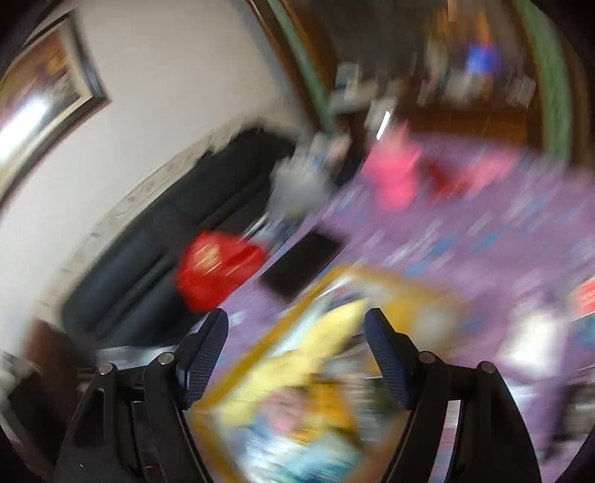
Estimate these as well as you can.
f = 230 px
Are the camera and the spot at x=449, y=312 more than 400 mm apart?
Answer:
nope
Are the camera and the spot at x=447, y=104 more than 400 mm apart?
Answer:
yep
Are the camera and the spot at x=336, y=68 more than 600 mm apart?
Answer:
yep
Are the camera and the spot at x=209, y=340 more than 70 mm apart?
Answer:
yep
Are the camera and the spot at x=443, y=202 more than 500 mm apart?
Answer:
nope
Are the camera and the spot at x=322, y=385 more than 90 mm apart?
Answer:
yep
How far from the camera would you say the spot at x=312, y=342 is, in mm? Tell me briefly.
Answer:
Somewhere near 232 mm.
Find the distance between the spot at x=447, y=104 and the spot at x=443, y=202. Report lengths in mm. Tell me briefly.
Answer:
Somewhere around 791 mm.
